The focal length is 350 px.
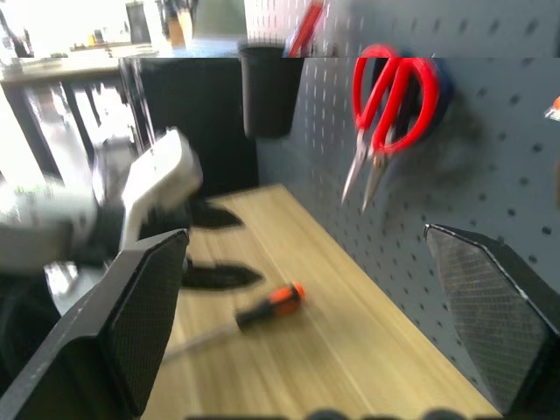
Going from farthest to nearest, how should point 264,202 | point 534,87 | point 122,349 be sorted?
point 264,202 > point 534,87 > point 122,349

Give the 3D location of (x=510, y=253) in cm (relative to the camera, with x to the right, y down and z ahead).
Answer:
(5.3, 1.0, 7.7)

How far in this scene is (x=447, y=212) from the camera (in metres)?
0.285

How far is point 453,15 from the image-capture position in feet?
0.774

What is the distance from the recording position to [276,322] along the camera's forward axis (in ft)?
1.249

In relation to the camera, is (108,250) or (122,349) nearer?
(122,349)

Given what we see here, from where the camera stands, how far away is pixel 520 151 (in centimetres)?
21.8

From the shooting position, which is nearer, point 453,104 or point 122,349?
point 122,349

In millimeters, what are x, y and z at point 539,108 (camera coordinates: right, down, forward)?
(155, -60, 201)

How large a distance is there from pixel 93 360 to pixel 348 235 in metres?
0.419

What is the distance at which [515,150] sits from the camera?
220 millimetres

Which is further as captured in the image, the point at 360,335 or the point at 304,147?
the point at 304,147

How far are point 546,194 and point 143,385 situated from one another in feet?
0.801

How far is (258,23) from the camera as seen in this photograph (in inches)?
21.88

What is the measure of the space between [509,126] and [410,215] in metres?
0.128

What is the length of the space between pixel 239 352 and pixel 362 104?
0.898 ft

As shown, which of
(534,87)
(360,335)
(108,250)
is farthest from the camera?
(360,335)

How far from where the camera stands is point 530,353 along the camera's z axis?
0.064m

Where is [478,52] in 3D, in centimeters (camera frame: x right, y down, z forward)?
(13.4, -10.5, 22.6)

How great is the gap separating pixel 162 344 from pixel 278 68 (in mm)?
343

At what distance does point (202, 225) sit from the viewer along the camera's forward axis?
330mm

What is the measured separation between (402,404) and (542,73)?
0.273 metres

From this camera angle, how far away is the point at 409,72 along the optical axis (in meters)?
0.250
